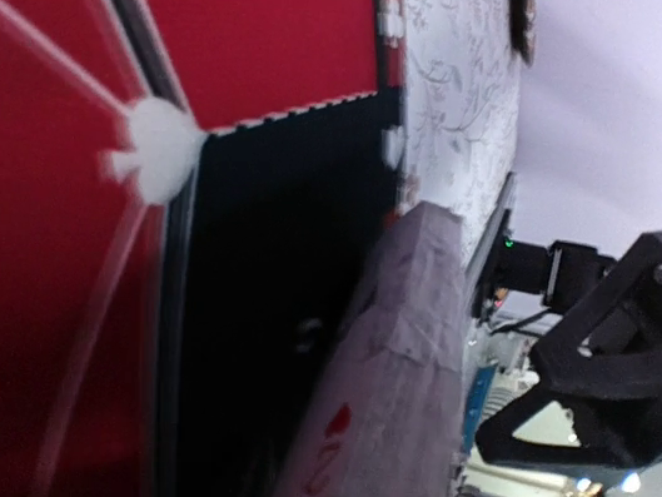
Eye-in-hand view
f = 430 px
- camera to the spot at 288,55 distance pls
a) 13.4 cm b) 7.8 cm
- b) 7.8 cm
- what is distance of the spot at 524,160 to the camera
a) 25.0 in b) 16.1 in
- a) 25.0 in
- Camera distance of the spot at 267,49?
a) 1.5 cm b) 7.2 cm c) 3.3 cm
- b) 7.2 cm
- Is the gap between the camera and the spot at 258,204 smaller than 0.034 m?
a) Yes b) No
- b) No
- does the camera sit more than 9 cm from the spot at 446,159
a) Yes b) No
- a) Yes
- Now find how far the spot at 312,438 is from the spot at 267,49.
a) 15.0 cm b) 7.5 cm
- b) 7.5 cm
